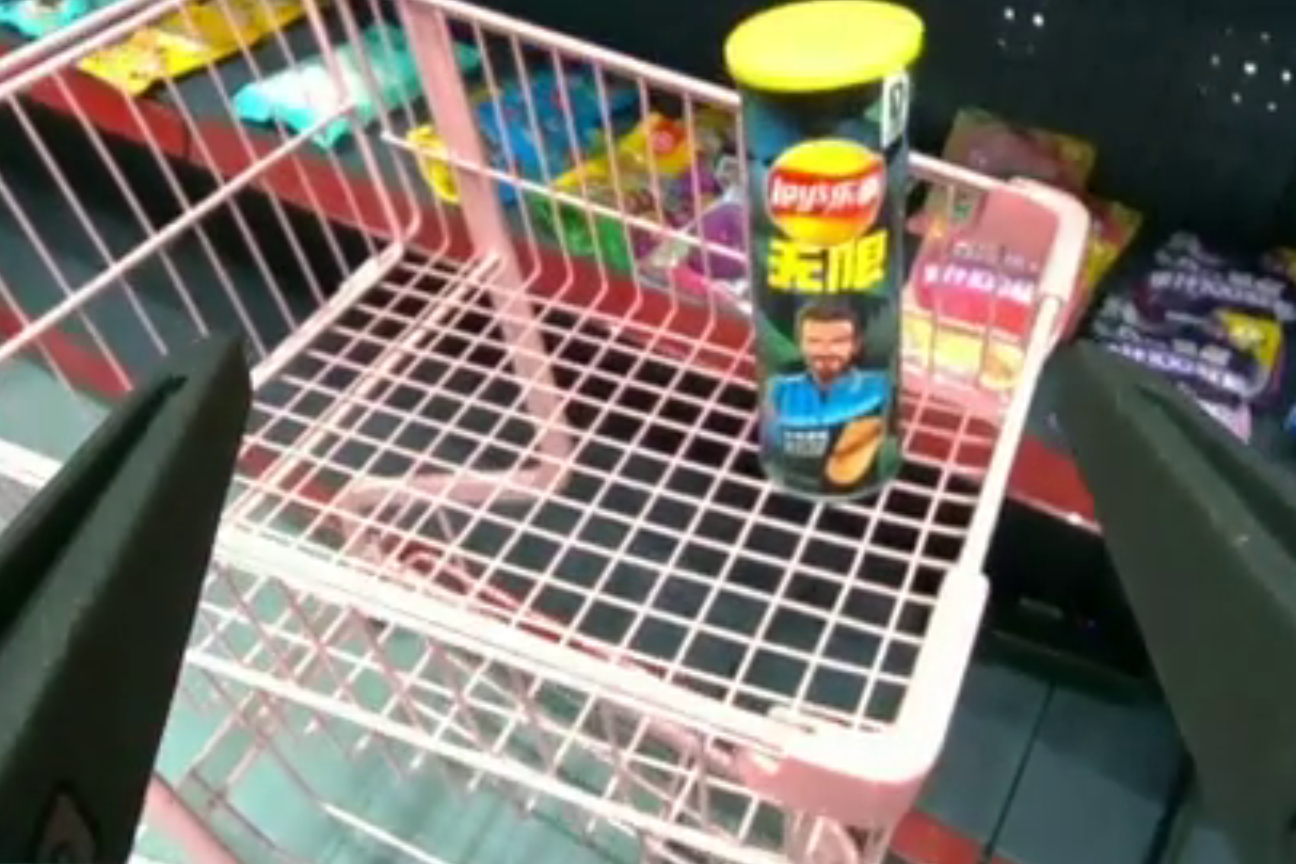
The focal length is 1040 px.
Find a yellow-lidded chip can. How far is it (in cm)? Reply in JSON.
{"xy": [820, 56], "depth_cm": 36.2}
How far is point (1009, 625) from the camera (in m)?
0.94
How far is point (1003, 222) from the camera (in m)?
0.46
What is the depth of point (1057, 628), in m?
0.94
